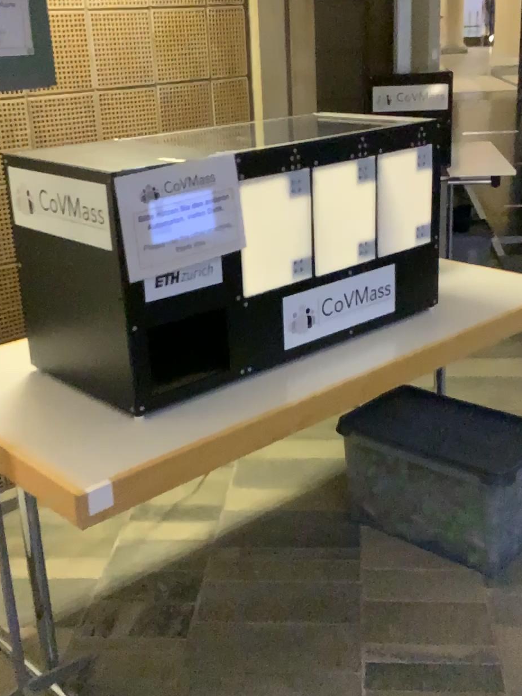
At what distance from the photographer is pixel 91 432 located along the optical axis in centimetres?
184

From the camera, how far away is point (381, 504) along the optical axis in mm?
2781

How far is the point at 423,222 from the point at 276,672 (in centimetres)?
120

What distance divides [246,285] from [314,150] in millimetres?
347

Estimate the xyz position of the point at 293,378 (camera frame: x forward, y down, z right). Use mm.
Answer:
(2049, 68, 73)

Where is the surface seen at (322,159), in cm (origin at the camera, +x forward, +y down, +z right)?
(207, -44, 14)

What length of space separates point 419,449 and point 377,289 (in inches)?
21.3

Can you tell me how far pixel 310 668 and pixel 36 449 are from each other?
936 millimetres

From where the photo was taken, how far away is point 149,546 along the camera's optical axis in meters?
2.77

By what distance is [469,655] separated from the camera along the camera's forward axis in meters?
2.25

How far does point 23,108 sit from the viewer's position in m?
2.80

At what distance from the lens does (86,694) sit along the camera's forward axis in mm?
2173

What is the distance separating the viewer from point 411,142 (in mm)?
2240

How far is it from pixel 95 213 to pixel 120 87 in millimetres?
1353

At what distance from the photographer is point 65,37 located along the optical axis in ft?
9.23

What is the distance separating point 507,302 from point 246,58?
1485 millimetres

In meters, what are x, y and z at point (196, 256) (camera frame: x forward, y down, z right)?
(1.87, -0.19, -0.13)

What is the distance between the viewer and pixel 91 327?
75.6 inches
